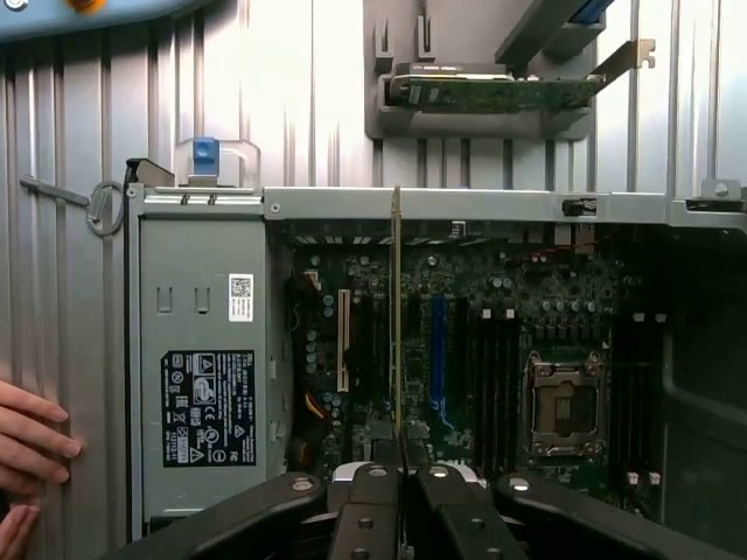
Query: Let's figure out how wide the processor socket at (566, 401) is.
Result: Probably around 74 mm.
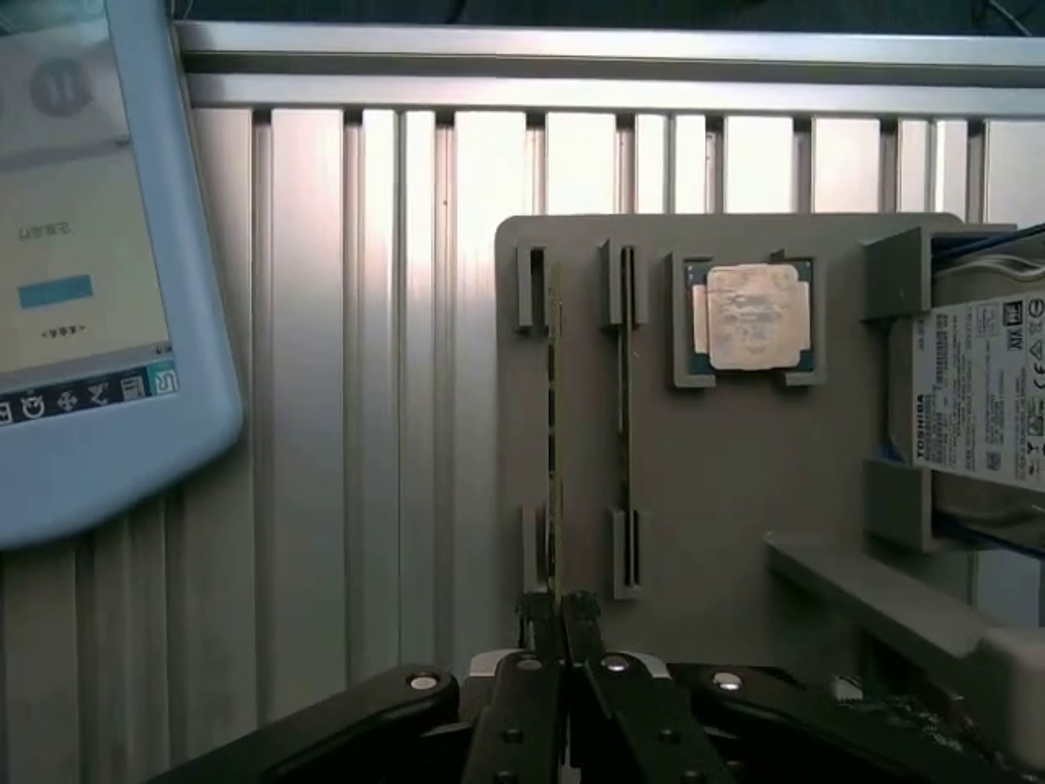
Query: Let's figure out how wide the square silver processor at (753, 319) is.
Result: Probably around 49 mm.
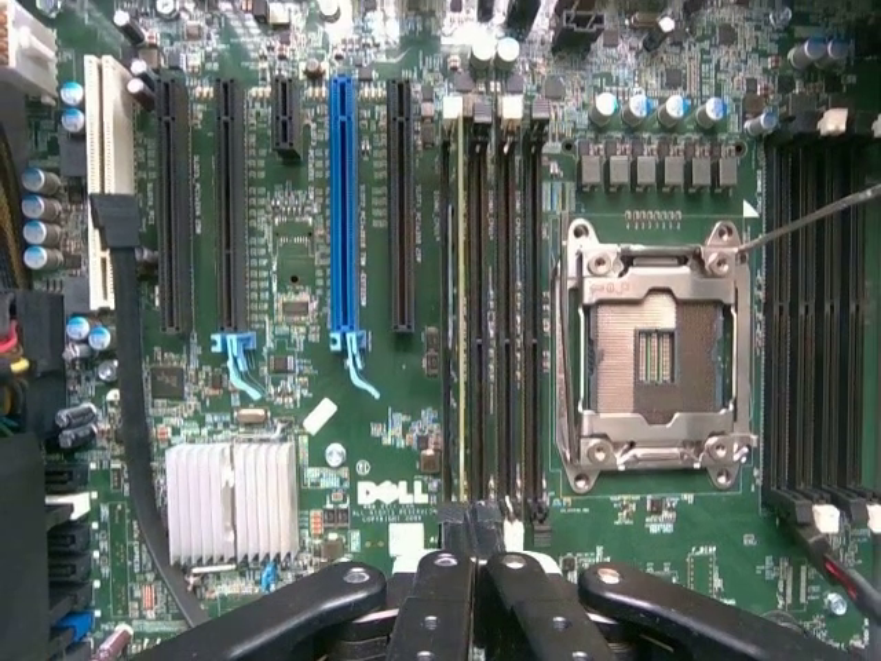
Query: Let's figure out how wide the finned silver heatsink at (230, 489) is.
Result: Probably around 44 mm.
